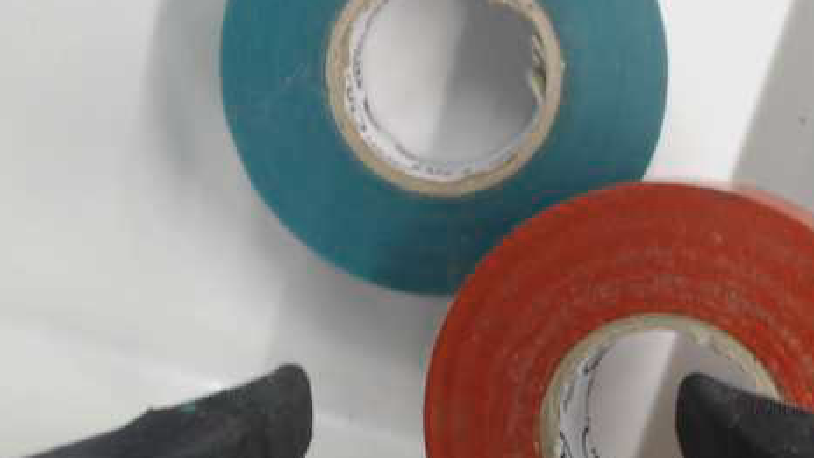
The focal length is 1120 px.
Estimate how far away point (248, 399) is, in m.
0.144
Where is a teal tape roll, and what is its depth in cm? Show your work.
Position in the image: (404, 239)
Edge pixels: (227, 114), (662, 114)
Size in the image = 662 − 227 = 435 px
Real size ≈ 6.9 cm
Depth = focal length × real size ÷ size in the image = 1120 × 6.9 ÷ 435 = 17.8 cm
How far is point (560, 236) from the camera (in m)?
0.158
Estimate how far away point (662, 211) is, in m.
0.153
